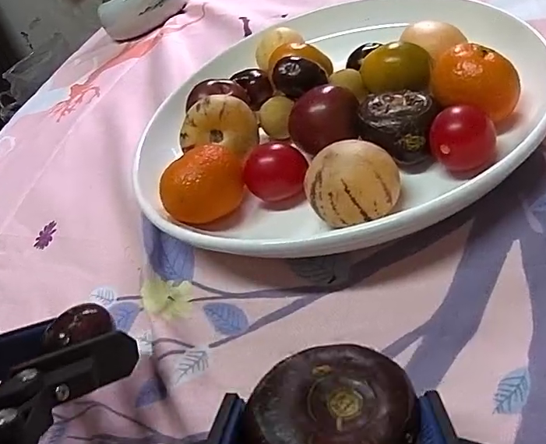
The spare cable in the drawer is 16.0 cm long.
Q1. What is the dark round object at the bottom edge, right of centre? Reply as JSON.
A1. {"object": "dark purple round fruit or vegetable"}

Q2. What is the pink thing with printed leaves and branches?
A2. A tablecloth

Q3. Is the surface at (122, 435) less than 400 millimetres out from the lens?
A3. yes

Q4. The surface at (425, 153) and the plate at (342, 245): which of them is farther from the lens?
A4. Of the surface at (425, 153) and the plate at (342, 245), the one with the larger depth is the surface at (425, 153).

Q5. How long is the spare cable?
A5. The spare cable is 16.0 cm long.

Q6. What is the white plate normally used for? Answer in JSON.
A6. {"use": "holding or serving food"}

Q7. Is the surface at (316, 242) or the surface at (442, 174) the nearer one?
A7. The surface at (316, 242) and the surface at (442, 174) differ in depth, and the closer of them is the surface at (316, 242).

